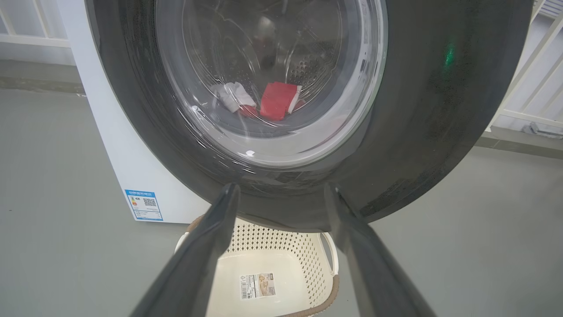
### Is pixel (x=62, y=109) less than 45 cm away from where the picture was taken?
no

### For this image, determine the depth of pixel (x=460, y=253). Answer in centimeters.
approx. 61.9 cm

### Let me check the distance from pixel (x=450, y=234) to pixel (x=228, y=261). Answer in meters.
approx. 0.689 m

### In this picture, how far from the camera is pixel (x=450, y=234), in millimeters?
approx. 675 mm

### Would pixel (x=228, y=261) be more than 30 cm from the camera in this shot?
yes

